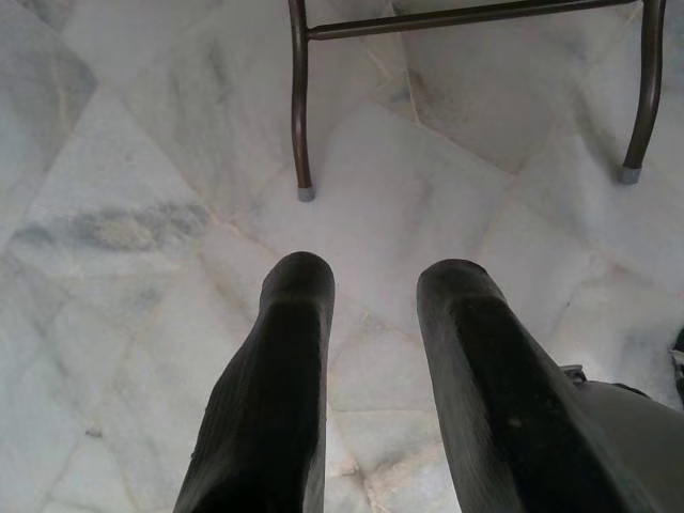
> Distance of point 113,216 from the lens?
75.0 centimetres
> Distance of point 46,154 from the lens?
78.6 centimetres
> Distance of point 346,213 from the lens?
67.2 centimetres
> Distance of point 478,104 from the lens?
65.0 centimetres
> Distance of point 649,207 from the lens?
60.2 centimetres
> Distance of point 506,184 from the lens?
63.6 centimetres
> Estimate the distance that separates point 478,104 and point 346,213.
25.5 centimetres
